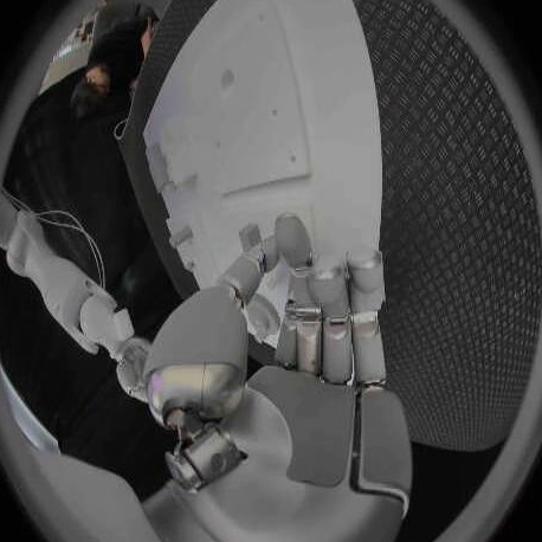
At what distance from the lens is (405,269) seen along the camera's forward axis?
3.89 inches

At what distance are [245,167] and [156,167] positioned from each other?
0.167 meters

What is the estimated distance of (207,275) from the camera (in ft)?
0.952

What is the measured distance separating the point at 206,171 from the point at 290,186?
0.109m

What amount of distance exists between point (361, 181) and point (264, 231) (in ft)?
0.307

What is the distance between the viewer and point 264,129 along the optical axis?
10.4 cm

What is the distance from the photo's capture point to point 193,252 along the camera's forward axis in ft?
0.912

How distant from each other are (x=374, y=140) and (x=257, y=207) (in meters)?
0.108

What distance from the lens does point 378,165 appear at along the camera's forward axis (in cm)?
8.0

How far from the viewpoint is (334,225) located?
0.117 m

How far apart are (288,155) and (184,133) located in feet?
0.481

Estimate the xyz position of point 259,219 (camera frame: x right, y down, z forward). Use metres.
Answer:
(-0.011, -0.040, 0.153)

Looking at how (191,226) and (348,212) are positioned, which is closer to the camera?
(348,212)

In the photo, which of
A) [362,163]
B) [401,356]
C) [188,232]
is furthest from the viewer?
[188,232]

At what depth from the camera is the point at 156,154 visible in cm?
18.2

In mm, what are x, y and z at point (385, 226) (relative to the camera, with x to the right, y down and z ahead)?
(82, -26, 98)

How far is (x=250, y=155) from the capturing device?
0.122m

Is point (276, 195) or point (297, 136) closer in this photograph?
point (297, 136)

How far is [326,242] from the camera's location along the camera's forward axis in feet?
0.419

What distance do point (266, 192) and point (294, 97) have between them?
0.224 ft

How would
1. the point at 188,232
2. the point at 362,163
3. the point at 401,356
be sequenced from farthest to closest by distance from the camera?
the point at 188,232 > the point at 401,356 > the point at 362,163

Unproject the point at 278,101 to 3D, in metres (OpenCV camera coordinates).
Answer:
(0.005, -0.094, 0.088)

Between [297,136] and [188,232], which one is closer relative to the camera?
[297,136]
